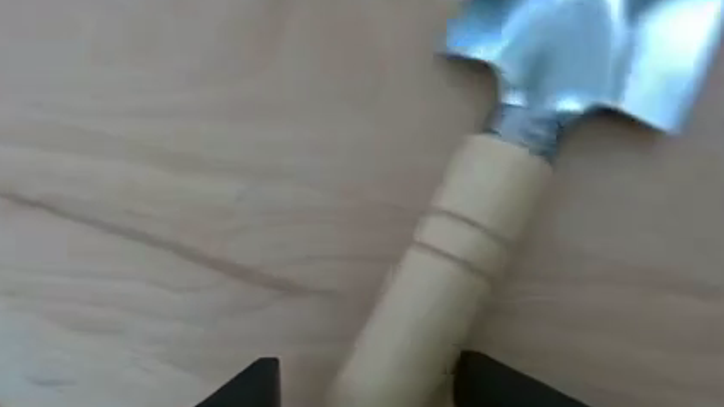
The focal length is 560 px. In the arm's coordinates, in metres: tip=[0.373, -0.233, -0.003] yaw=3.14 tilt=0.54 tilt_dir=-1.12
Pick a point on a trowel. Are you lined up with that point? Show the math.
Trowel: at (481, 236)
Spot straight below the gripper: (365, 373)
Offset right in the image ≈ 0.023 m
Offset up in the image ≈ 0.024 m
Image right, in the arm's axes = (cos(yaw), sin(yaw)) = (cos(3.14), sin(3.14)) = (-1.000, 0.002)
Image up, in the arm's axes = (-sin(yaw), cos(yaw)) = (-0.002, -1.000)
Move = offset right × image right + offset up × image up = 0.023 × (-1.000, 0.002) + 0.024 × (-0.002, -1.000) = (-0.023, -0.024) m
New position = tip + move = (0.373, -0.233) + (-0.023, -0.024) = (0.350, -0.257) m
Length of the move = √((-0.023)² + (-0.024)²) = 0.033 m
Lined up (within 0.02 m)? 0.033 ≥ 0.02, so no
